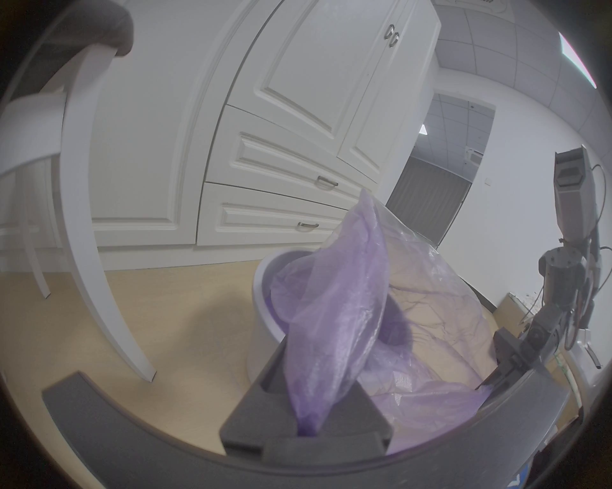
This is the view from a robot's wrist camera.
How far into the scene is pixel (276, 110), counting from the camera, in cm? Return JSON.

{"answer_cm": 33.8}

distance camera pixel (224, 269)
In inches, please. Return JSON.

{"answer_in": 19.6}

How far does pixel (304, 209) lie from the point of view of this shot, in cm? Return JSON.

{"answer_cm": 59.8}

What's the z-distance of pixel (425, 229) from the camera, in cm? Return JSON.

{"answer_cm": 515.8}

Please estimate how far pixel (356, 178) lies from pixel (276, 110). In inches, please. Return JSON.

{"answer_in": 17.7}

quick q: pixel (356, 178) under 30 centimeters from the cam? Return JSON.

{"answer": false}

